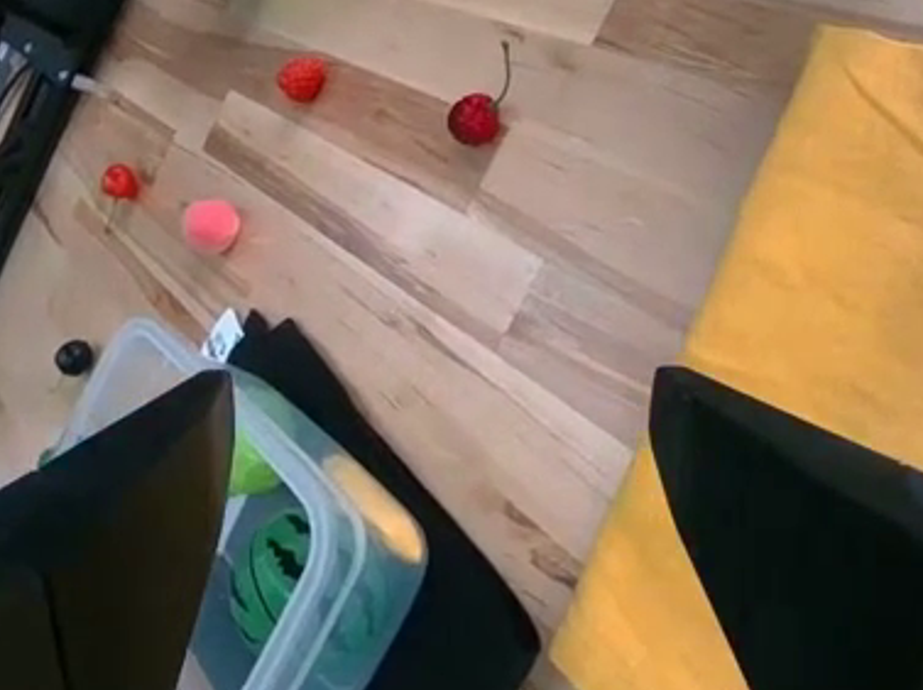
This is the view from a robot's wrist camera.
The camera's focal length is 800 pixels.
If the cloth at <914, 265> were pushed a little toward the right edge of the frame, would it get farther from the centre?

Yes

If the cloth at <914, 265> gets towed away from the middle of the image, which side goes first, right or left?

Right

